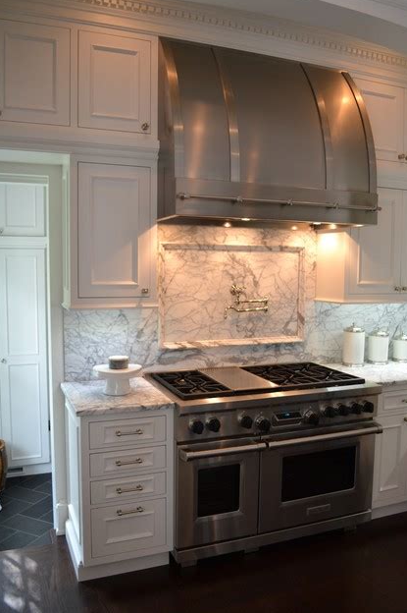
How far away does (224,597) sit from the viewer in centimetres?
259

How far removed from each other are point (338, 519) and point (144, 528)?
1210 millimetres

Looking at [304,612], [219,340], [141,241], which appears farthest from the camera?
[219,340]

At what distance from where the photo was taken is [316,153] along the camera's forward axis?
3107 mm

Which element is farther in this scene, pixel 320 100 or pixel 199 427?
pixel 320 100

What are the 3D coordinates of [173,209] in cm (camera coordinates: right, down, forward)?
(-16, -51, 275)

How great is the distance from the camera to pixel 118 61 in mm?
2858

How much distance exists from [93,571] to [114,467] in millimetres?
568

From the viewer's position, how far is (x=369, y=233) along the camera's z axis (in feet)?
11.7

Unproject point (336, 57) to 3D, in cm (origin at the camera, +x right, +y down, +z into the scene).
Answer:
(87, -163, 340)

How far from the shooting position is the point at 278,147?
2995mm

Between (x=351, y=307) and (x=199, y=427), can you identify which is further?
(x=351, y=307)

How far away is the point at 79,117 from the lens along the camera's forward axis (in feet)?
9.14

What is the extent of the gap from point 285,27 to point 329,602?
3.24 metres

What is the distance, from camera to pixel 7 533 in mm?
3408

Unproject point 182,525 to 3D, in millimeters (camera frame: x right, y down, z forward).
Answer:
(-109, 1158, 2750)

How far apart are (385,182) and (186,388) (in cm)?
199

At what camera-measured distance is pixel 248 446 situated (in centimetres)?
281

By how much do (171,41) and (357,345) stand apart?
2326 millimetres

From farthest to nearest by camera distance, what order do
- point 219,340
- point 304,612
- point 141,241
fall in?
1. point 219,340
2. point 141,241
3. point 304,612

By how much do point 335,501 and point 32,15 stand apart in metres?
3.18

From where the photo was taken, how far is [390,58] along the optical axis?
3558mm

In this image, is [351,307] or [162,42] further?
[351,307]
